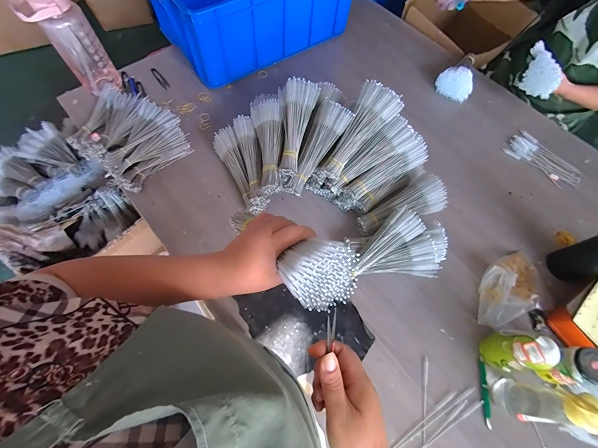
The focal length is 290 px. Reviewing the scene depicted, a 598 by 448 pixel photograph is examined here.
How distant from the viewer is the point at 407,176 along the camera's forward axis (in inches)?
31.56

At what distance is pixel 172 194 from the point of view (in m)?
0.79

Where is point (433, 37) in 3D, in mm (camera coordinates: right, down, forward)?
(511, -710, 1100)

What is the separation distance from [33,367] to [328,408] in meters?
0.23

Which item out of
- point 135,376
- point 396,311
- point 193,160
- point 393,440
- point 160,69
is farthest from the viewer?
point 160,69

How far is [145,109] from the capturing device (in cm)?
79.6

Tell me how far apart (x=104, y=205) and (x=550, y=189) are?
4.731 feet

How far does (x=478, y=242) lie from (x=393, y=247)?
0.27 m

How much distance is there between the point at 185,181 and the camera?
81.2cm

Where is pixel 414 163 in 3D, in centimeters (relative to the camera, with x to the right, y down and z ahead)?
(30.1, -15.9, 75.7)

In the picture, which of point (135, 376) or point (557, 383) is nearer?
point (135, 376)

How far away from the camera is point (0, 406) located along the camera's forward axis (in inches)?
6.51

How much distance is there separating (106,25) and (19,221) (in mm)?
1705

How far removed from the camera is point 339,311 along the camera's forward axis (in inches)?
26.50

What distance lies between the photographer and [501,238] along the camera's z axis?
77.3 cm

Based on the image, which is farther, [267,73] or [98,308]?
[267,73]

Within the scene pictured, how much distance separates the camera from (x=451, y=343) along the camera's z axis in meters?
0.66

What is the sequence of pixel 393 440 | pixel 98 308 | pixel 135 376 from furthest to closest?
pixel 393 440
pixel 98 308
pixel 135 376

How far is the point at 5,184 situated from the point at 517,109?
1.84 metres

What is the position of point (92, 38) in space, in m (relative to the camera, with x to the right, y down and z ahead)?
(-0.563, -0.507, 0.790)

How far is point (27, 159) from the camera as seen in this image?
106.3 centimetres

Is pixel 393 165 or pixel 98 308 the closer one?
pixel 98 308

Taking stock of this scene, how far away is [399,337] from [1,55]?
106.01 inches
